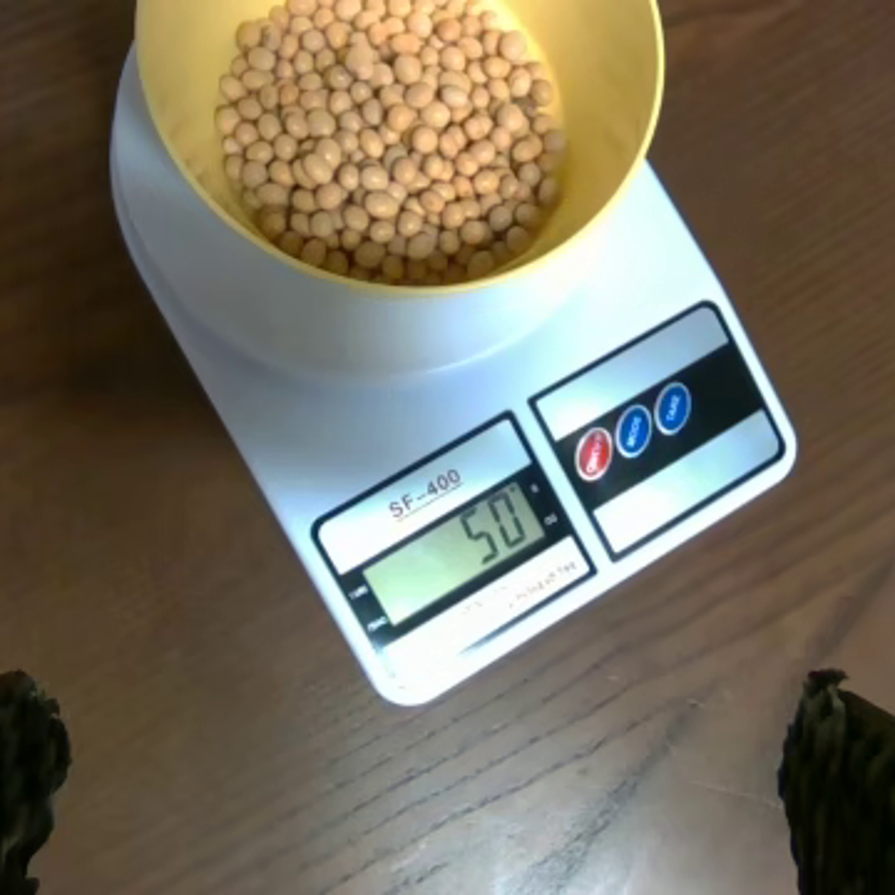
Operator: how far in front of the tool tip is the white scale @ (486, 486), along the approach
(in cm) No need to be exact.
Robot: 14 cm.
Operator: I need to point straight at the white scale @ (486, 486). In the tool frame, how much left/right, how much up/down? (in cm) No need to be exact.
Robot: 2 cm right, 4 cm down.
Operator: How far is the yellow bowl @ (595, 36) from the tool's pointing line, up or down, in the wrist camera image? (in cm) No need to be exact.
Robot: 8 cm up.
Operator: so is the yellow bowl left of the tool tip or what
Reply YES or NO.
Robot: NO.
